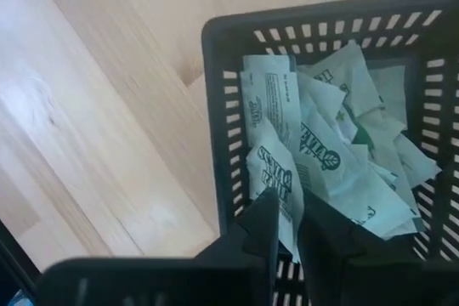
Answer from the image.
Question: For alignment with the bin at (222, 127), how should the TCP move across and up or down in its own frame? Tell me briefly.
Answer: Move 27 millimeters left and 21 millimeters up.

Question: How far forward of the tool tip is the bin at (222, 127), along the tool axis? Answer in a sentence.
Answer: Projected onto the approach axis, the distance from the fingertips to the bin at (222, 127) comes to 28 millimeters.

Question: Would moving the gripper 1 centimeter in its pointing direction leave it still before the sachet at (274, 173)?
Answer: Yes

